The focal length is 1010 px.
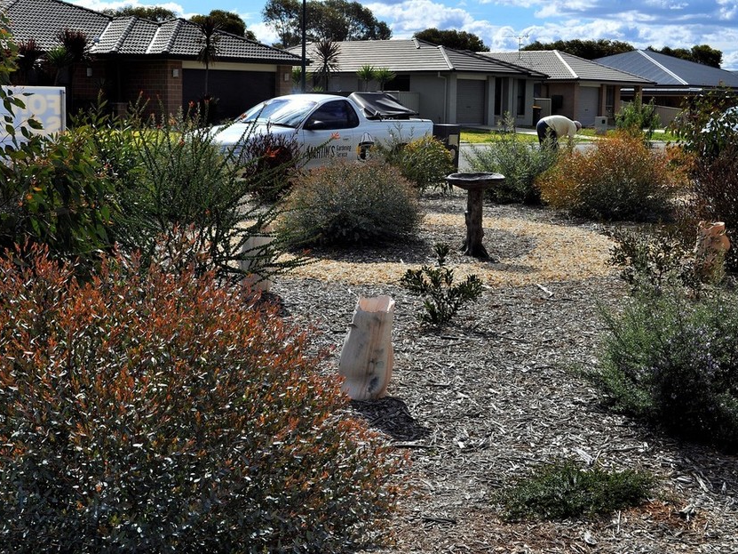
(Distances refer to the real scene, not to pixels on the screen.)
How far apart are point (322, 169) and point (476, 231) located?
219 cm

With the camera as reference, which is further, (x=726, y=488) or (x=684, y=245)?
(x=684, y=245)

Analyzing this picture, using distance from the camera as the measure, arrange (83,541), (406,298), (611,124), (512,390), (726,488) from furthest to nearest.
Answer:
(611,124) > (406,298) > (512,390) > (726,488) > (83,541)

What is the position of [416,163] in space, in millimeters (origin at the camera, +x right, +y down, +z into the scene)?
(751, -1815, 16116)

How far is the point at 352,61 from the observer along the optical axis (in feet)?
171

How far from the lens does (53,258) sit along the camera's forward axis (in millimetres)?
4410

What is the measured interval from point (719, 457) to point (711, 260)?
467 centimetres

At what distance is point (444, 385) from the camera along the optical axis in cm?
616

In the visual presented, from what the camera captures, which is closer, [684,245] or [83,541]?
[83,541]

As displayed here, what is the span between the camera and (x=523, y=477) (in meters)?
4.79

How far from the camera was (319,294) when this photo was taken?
8583 millimetres

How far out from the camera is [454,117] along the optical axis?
47.5 m

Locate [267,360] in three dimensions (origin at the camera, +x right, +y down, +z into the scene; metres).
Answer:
(-0.32, 0.26, 3.18)

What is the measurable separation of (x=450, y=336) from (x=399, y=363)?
0.76 m

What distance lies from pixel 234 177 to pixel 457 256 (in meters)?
4.21

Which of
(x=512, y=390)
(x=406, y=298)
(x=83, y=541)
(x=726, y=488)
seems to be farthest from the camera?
(x=406, y=298)

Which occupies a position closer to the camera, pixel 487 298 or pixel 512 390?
pixel 512 390

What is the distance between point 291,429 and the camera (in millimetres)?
2988

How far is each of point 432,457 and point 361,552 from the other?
121 centimetres

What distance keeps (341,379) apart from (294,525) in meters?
0.71

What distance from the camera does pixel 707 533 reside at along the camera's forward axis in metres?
4.31

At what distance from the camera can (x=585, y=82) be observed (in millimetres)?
53316

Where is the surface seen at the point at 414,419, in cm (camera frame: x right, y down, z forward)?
(25, 78, 556)
